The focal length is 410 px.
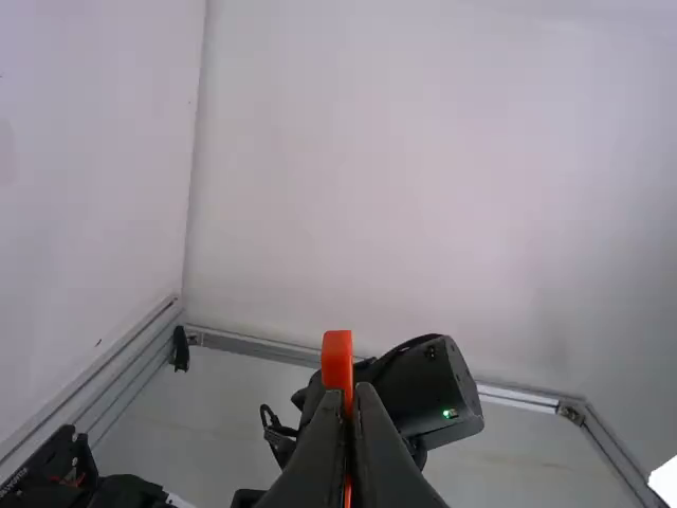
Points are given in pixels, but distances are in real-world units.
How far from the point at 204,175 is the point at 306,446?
891mm

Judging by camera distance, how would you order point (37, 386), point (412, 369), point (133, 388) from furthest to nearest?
point (133, 388)
point (37, 386)
point (412, 369)

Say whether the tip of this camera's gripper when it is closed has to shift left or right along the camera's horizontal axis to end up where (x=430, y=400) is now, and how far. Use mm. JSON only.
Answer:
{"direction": "right", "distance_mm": 51}

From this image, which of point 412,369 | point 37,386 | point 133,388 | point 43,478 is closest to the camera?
point 412,369

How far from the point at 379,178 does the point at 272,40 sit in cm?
34.1

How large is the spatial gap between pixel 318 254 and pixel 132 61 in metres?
0.493

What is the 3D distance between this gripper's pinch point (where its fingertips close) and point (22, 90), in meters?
0.493

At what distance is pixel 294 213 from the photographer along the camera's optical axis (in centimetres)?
89.2

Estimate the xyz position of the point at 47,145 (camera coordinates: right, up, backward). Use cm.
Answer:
(-33.3, 12.5, -45.3)

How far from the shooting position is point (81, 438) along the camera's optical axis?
0.550m

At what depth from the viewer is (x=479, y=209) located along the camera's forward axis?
873 mm

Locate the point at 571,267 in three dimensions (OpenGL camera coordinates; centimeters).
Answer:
(49.1, -2.0, -89.9)

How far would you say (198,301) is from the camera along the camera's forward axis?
3.145 feet

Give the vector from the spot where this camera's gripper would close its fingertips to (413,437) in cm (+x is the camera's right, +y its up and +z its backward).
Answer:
(4.3, -8.5, -17.8)

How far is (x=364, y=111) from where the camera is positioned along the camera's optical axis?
2.723ft

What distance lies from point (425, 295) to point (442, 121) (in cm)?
37.5

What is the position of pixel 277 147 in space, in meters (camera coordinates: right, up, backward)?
(-0.145, 0.229, -0.856)

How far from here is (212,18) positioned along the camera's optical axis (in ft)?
2.617

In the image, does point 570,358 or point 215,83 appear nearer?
point 215,83

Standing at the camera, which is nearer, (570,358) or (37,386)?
(37,386)

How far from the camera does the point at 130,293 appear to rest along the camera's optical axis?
0.716 metres

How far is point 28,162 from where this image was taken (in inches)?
16.99

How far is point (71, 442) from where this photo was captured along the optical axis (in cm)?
53.0

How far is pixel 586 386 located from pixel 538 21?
0.809m

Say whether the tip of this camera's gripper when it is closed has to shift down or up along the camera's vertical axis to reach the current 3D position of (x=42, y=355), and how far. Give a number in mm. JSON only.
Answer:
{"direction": "down", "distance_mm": 88}

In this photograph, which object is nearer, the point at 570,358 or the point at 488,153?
the point at 488,153

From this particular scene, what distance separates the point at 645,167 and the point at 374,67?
591 mm
